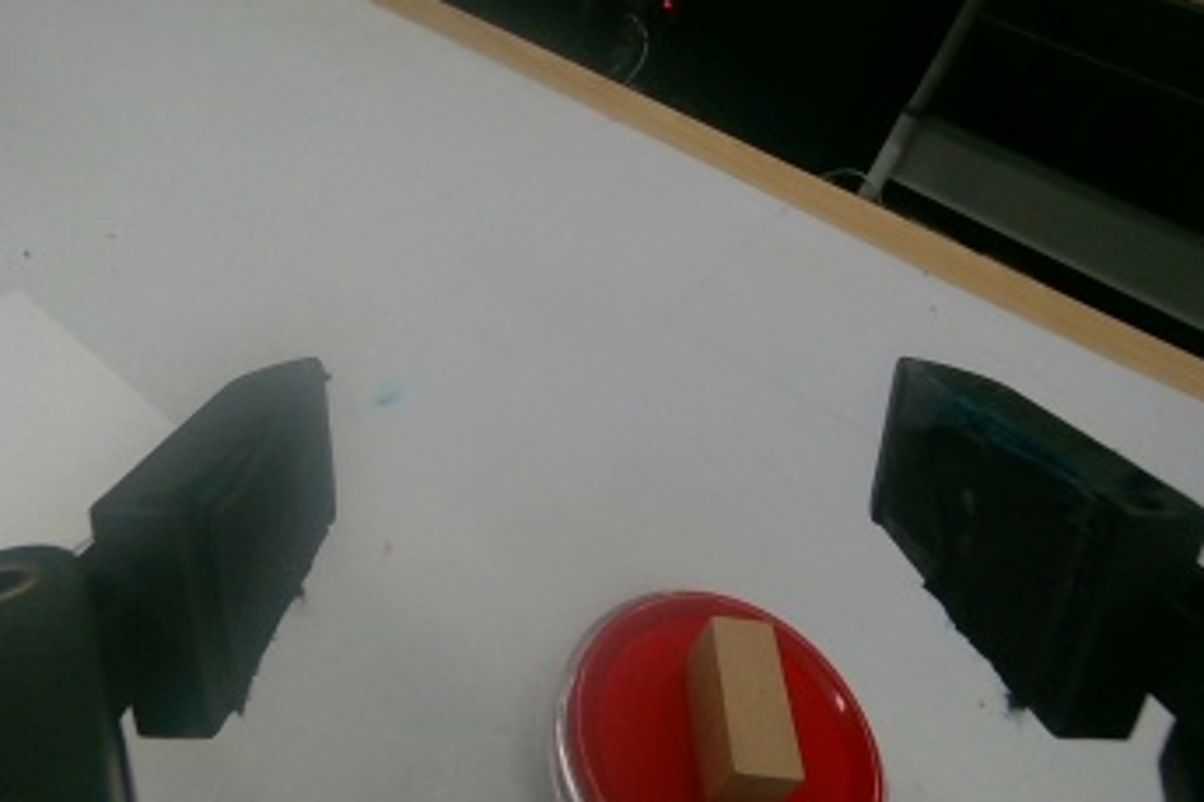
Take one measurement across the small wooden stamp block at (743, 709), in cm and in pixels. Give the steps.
Physical span ≈ 2.1 cm
Opposite edges: (694, 716), (788, 703)
Span in the image = √((788 − 694)² + (716 − 703)²) = 95 px
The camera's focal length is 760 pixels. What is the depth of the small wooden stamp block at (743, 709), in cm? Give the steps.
Depth = focal length × physical span ÷ span in the image = 760 × 2.1 ÷ 95 = 16.8 cm
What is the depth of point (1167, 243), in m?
1.400
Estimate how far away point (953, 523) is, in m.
0.085
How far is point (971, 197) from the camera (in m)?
1.552
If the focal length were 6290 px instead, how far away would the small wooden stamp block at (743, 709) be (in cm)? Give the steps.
Depth = focal length × physical span ÷ span in the image = 6290 × 2.1 ÷ 95 = 139.0 cm
